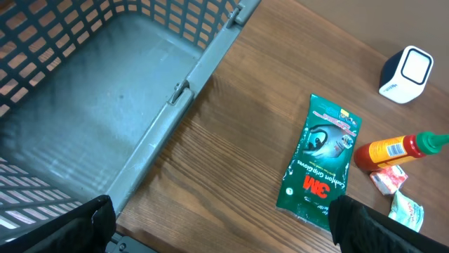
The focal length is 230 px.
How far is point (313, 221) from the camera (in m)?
0.44
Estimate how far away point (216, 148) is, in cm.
45.9
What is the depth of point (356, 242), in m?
0.08
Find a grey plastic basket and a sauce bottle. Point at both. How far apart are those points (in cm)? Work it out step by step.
Grey plastic basket: pixel (99, 55), depth ~ 44.9 cm
Sauce bottle: pixel (381, 154), depth ~ 46.9 cm
Gap in the image plane ~ 60.8 cm
Depth gap = 46.9 - 44.9 = 2.0 cm
Straight-line distance = sqrt(gap in the image plane**2 + depth gap**2) = sqrt(60.8**2 + 2.0**2) = 60.8 cm
